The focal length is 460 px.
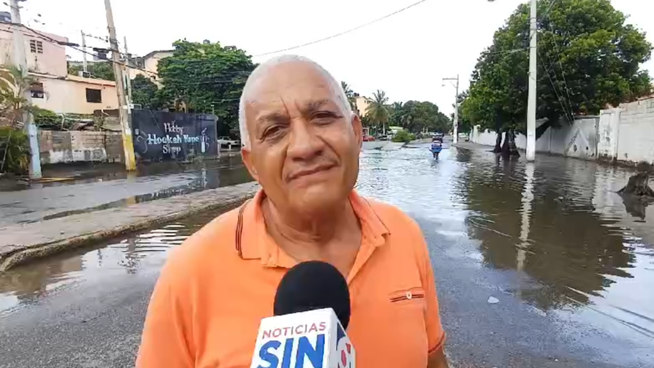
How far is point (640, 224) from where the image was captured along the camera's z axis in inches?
308

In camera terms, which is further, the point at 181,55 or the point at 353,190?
the point at 181,55

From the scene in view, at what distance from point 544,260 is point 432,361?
498cm

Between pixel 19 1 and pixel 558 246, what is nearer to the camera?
pixel 558 246

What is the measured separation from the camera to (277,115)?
3.82 ft

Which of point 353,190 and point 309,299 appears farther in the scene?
point 353,190

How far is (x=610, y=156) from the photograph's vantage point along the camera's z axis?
2153cm

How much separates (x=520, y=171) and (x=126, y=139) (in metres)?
15.8

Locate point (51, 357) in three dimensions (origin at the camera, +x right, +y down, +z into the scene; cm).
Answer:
(-201, 126, 337)

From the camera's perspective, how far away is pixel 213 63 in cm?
3656

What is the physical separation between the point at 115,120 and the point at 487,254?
24.6 meters

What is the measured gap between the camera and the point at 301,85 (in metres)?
1.19

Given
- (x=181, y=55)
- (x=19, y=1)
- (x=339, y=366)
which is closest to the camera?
(x=339, y=366)

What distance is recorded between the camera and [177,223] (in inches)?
317

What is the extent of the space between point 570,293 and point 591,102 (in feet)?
81.2

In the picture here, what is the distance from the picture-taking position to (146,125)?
21.7 metres

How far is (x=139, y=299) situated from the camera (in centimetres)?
457

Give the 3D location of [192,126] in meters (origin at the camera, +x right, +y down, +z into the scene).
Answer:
(-7.36, -3.14, 25.27)

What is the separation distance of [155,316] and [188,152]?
25.1 metres

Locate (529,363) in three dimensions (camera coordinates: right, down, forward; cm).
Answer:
(141, 125, 322)

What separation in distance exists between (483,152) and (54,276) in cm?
3300

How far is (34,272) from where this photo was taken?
547 centimetres

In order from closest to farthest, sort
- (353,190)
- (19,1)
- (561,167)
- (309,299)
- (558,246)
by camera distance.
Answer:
(309,299) → (353,190) → (558,246) → (19,1) → (561,167)
